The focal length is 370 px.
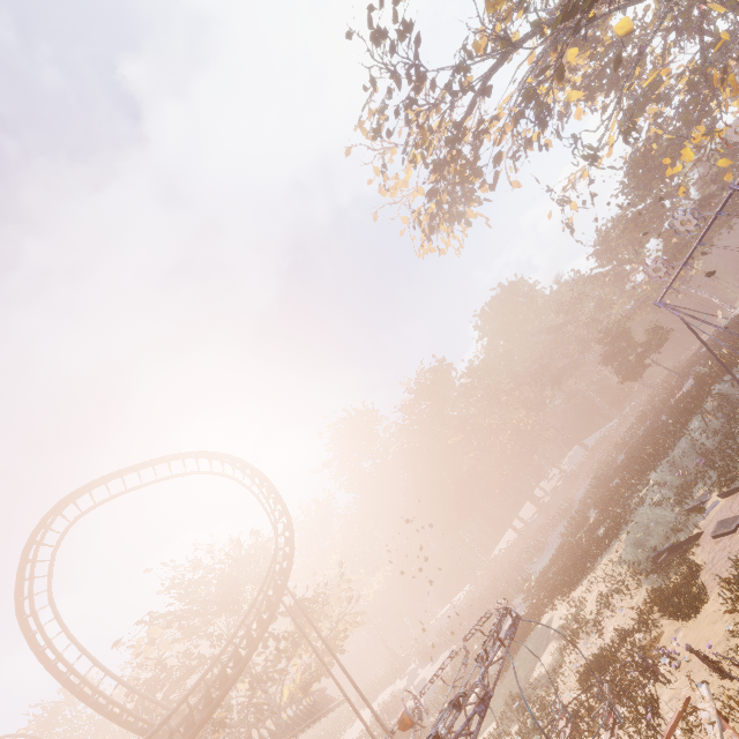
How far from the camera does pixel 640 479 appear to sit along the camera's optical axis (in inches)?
934

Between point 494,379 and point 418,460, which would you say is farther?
point 494,379

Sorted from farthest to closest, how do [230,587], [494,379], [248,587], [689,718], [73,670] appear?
[494,379], [248,587], [230,587], [73,670], [689,718]

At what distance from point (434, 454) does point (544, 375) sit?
21794mm

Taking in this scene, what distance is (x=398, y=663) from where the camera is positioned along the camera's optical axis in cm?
4909

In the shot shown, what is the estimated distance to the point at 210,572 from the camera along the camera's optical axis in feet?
88.4

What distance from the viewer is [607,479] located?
36.7m

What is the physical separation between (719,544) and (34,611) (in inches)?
1149

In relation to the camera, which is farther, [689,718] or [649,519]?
[649,519]

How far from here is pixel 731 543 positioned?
11.9 meters

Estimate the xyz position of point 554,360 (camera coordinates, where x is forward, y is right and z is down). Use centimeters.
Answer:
(5334, 2676, -125)

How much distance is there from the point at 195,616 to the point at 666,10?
45.1 metres

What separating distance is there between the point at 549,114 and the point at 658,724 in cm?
2689

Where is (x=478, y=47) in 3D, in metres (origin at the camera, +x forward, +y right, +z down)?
(18.11, 5.35, -15.76)

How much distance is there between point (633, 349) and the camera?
4100 cm

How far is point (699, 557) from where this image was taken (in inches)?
516

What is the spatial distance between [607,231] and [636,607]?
58.5m

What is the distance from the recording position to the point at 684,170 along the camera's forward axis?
145 ft

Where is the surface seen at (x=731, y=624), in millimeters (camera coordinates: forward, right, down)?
(8711, 8534, 6002)

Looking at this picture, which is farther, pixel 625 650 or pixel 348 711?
pixel 348 711

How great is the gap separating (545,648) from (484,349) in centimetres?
6405

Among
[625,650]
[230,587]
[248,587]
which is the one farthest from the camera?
[248,587]

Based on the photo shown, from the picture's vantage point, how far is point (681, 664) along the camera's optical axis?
30.5 feet
